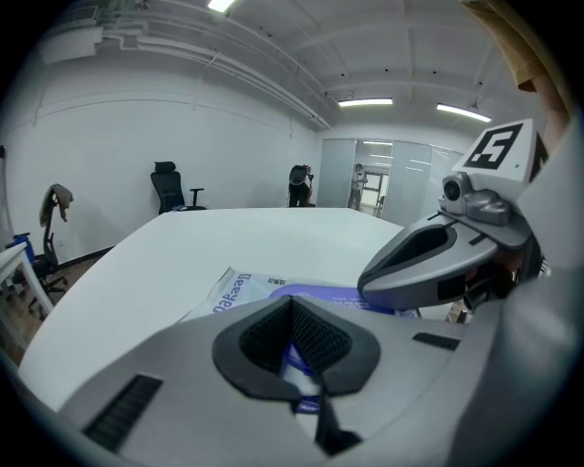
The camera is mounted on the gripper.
Operator: Please estimate how far the surface at (174, 149) lies from the pack @ (240, 289).
Robot: 2.51 m
Operator: How far is the pack @ (240, 289) from me, looking through this camera?
Robot: 0.12 m
Operator: 6.3 m: is the surface at (255, 164) farther than that from the camera?
Robot: No
Operator: How far does the camera sit from the surface at (186, 127)?
Robot: 1.49 m
Operator: I want the one farther from the camera, the surface at (209, 182) or the surface at (320, 144).
Robot: The surface at (320, 144)
Operator: Which has the larger distance to the camera, the surface at (174, 149) or the surface at (239, 145)?
Robot: The surface at (239, 145)
